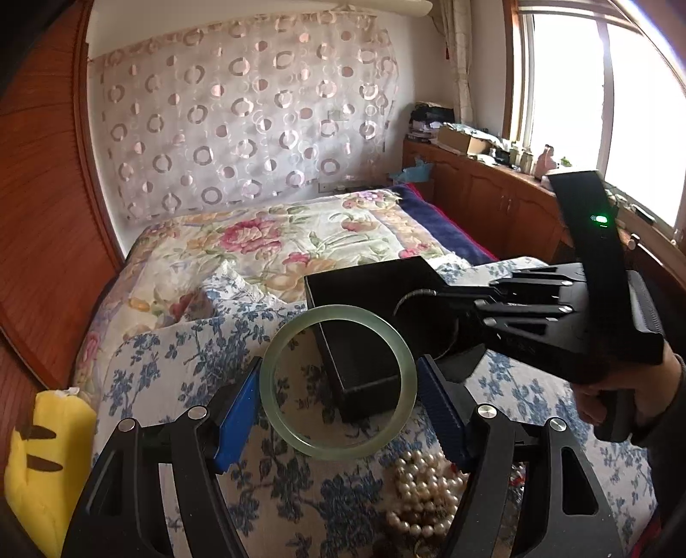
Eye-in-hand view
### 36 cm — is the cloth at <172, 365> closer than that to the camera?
Yep

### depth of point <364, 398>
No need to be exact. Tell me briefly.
17 cm.

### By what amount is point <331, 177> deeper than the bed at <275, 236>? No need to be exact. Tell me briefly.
95 cm more distance.

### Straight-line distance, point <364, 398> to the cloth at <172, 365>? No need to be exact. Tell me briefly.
Estimated: 20 cm.

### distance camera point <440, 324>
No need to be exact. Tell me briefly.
It's about 25 cm away.

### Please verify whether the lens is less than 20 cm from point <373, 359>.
Nope

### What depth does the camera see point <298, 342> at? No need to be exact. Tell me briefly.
Looks like 26 cm.

